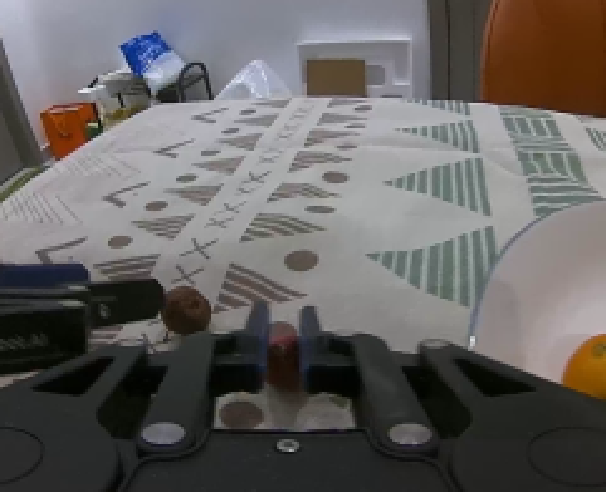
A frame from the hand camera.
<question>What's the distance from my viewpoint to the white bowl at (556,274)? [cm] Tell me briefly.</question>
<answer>Its depth is about 17.3 centimetres.</answer>
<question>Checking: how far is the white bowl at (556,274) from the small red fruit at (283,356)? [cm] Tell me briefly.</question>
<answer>About 13.4 centimetres.</answer>
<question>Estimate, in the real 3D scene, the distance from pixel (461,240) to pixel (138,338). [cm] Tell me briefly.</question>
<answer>Around 19.0 centimetres, point to point.</answer>
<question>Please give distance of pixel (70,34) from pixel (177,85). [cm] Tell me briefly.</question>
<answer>Best guess: 95.0 centimetres.</answer>
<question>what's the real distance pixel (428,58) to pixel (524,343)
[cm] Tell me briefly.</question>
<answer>I'd say 156.1 centimetres.</answer>
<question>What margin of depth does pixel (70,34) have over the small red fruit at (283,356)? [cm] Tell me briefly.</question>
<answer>175.9 centimetres more distance.</answer>
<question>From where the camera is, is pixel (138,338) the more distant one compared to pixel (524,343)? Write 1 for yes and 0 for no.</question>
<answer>1</answer>
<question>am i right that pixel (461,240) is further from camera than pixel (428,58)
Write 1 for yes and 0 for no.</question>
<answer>0</answer>
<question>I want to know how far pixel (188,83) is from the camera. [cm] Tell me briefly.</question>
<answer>Close to 174.4 centimetres.</answer>
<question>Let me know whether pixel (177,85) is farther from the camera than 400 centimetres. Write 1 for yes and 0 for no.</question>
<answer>0</answer>
